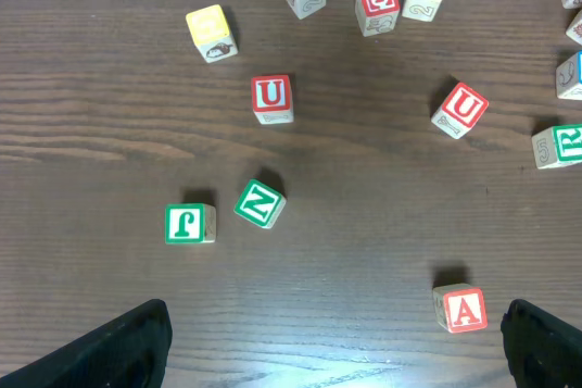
1. Is the green-printed cube seen at x=260, y=205 wider than a width of 6.2 cm? True or false?
False.
2. How far should the green-printed cube seen at x=260, y=205 move left/right, up/down and forward/back, in the camera's frame, to reach where the block seen at x=212, y=34 is? I need it in cm. Positive means right and down and forward.
-4.3, -14.1, +1.6
